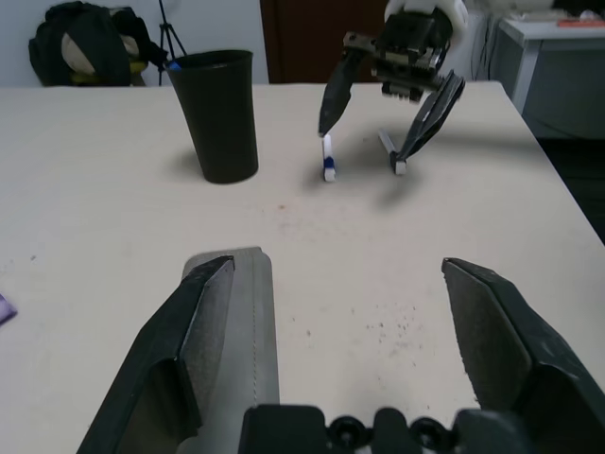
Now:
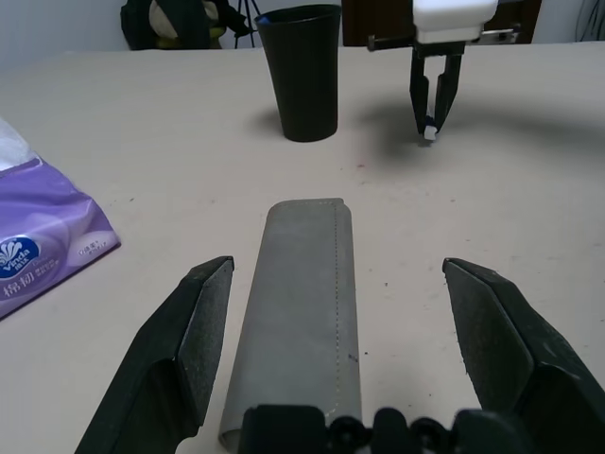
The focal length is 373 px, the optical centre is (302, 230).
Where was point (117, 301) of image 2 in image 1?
[7, 385]
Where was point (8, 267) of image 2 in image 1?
out of view
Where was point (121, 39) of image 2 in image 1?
[31, 73]
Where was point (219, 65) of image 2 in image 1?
[137, 104]
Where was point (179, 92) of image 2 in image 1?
[92, 133]
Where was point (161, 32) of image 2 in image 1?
[76, 67]
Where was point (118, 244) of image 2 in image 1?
[13, 313]
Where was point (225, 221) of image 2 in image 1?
[140, 277]
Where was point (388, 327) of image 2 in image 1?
[312, 382]
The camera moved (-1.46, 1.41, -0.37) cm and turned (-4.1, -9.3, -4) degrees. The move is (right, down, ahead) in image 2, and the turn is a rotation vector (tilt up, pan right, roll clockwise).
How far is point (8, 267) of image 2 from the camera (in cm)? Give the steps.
Match in image 1: out of view, so can't triangulate
Estimated depth ~ 22.6 cm
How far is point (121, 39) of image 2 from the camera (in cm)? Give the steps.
Match in image 1: (31, 73)
Lens distortion: small
Without the rotation = (31, 73) rotated by (4.1, 9.3, 4) degrees = (119, 42)
Parallax in y = 42 - 39 = 3 px, too small to triangulate
Estimated depth ~ 163.7 cm
